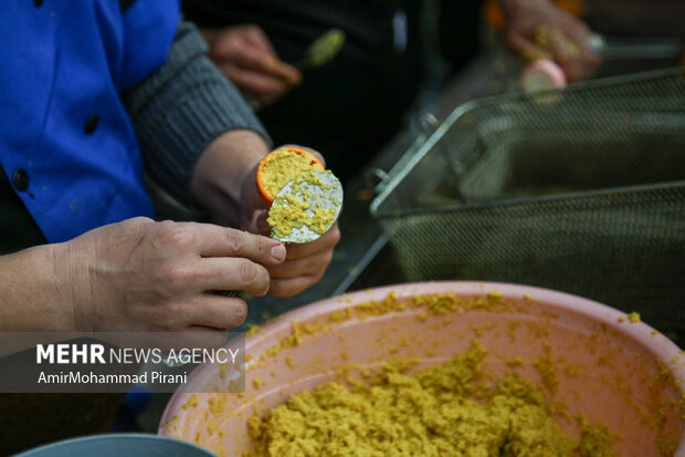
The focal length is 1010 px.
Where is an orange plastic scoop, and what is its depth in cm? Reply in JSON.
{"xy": [282, 172], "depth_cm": 76.7}
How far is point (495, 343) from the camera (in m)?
0.803
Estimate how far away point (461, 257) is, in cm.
99.2
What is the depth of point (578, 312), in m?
0.771
